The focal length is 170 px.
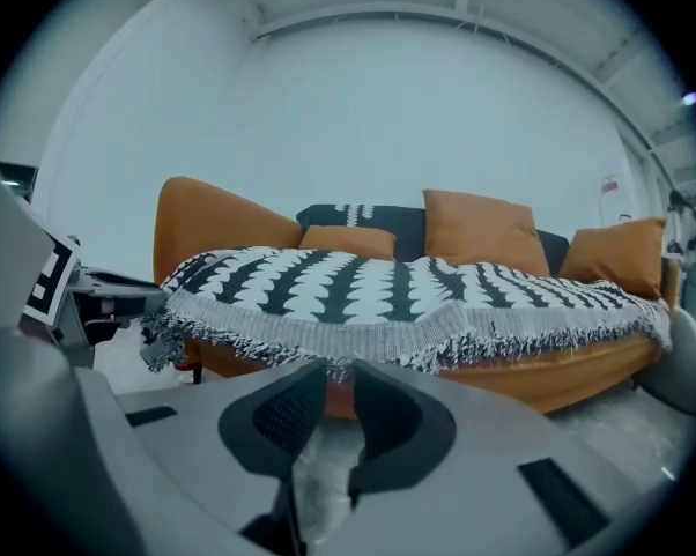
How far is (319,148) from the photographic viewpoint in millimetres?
811

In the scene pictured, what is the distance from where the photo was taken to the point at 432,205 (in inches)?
24.34

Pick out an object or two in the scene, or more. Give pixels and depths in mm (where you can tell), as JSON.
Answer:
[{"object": "cushions", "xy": [480, 234], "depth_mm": 511}, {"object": "fringe", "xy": [439, 347]}]

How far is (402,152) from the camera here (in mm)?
750

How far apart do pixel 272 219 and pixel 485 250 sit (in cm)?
71.6

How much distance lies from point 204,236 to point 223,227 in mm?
58

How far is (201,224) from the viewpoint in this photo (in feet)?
0.958

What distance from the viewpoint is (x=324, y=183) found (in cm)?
83.5

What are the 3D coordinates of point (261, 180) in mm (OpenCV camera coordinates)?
(-503, -564, 876)

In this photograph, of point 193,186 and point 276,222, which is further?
point 276,222

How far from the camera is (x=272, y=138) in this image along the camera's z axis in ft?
2.685

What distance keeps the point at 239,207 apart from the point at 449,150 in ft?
3.240

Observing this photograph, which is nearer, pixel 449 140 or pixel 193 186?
pixel 193 186

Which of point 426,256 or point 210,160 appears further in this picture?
point 210,160

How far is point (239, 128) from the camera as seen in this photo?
0.775 m

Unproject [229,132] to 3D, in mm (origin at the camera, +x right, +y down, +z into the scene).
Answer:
(-753, -918, 775)

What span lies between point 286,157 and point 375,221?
2.136ft

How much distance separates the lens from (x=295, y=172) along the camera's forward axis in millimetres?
847
